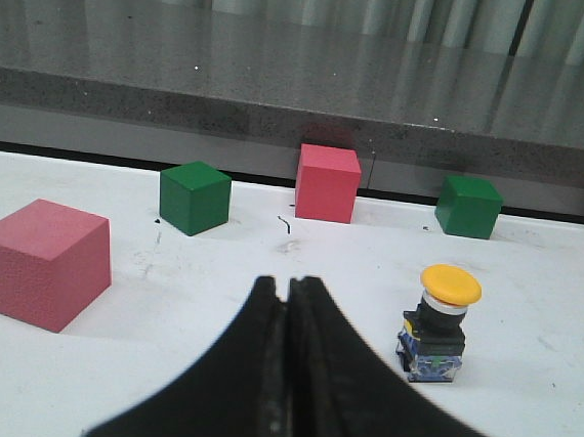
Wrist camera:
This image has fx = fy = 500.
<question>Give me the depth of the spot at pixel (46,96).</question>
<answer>53.9 cm.</answer>
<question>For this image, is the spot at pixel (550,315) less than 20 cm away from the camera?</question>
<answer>No.</answer>
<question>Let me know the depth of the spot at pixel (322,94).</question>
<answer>60.6 cm.</answer>
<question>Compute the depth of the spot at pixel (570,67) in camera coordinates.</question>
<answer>110.7 cm.</answer>
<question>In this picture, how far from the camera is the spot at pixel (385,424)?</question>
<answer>6.6 cm.</answer>
